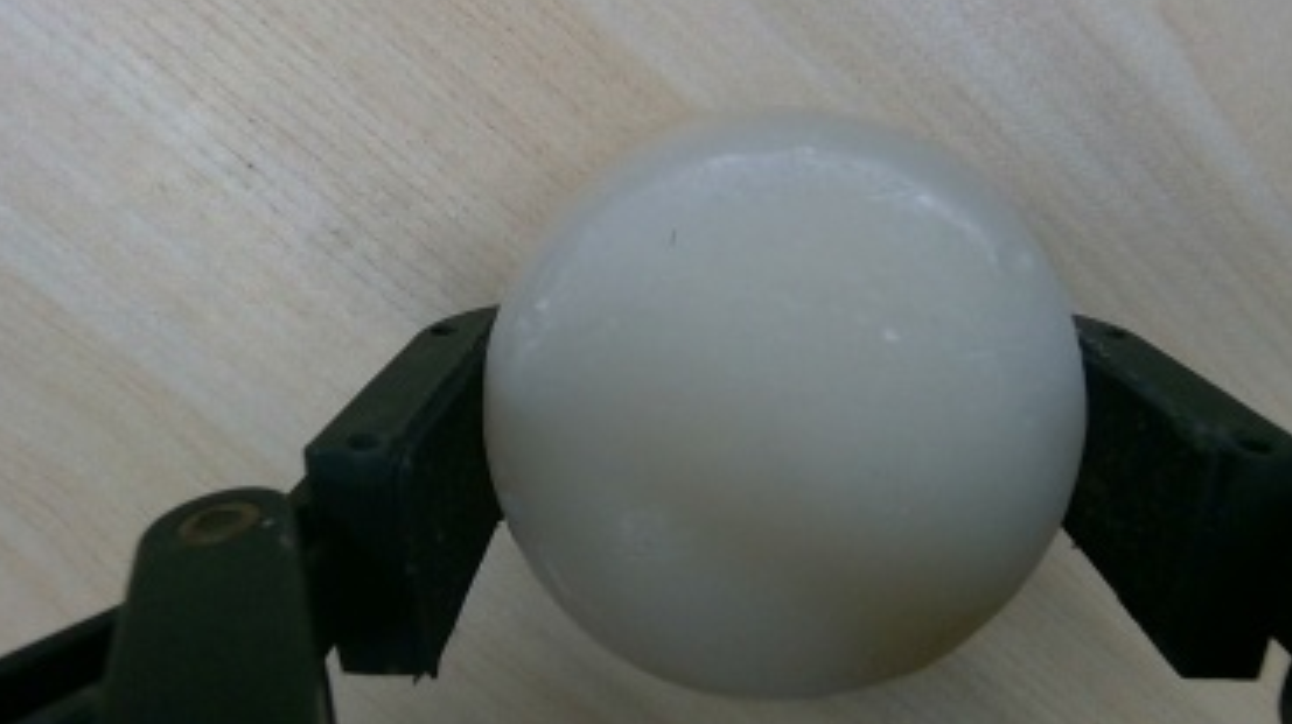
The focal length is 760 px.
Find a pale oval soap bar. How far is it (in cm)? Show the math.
Pixel: (789, 389)
Endpoints: (488, 403), (1083, 403)
Span in the image = 1083 - 488 = 595 px
True span ≈ 6.2 cm
Depth = focal length × true span / span in the image = 760 × 6.2 / 595 = 7.9 cm
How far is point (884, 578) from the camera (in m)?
0.078
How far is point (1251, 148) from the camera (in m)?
0.110
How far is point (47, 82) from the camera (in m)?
0.104
